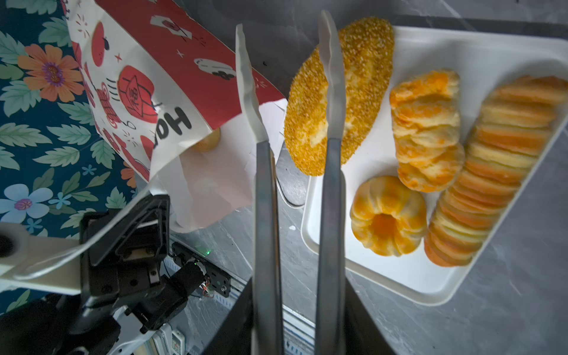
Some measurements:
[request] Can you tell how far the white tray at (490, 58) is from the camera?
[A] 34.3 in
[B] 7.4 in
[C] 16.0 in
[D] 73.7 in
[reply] B
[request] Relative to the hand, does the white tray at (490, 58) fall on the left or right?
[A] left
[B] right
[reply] B
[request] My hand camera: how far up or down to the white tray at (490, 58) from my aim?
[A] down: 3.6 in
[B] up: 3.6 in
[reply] B
